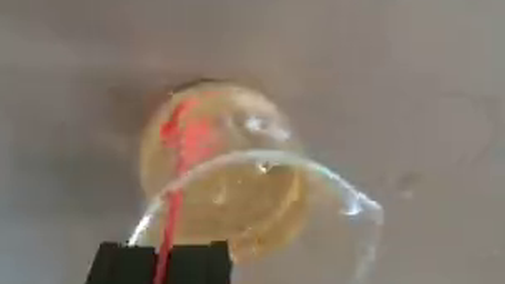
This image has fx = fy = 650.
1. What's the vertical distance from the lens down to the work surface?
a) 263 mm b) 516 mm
a
